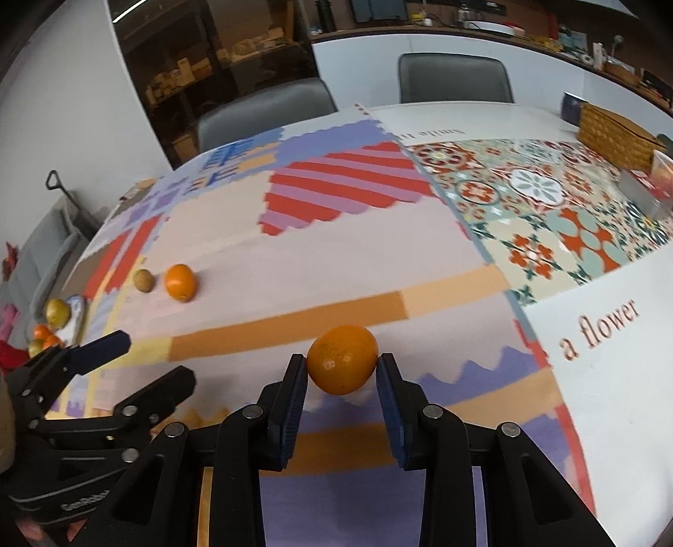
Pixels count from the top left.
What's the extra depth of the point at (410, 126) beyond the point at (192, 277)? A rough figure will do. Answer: roughly 190 millimeters
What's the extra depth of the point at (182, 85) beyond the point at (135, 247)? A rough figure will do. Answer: roughly 534 millimeters
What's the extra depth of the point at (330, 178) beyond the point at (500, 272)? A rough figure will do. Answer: roughly 143 millimeters
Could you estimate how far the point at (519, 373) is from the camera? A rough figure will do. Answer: roughly 123 millimeters
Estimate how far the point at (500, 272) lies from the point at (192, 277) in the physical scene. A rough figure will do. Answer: roughly 259 millimeters
